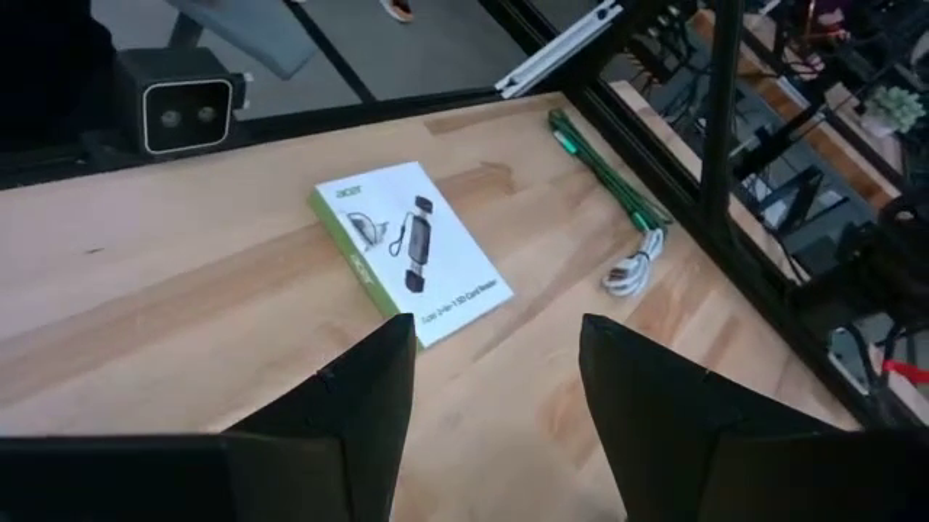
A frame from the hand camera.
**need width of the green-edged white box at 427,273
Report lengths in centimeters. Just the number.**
11.4

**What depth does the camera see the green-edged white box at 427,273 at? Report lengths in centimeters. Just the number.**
28.1

